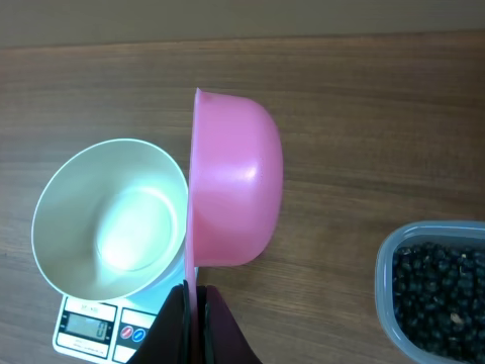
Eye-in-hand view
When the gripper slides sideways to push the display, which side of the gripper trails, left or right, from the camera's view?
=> right
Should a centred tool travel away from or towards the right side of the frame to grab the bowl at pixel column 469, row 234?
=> towards
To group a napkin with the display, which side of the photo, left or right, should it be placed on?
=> left
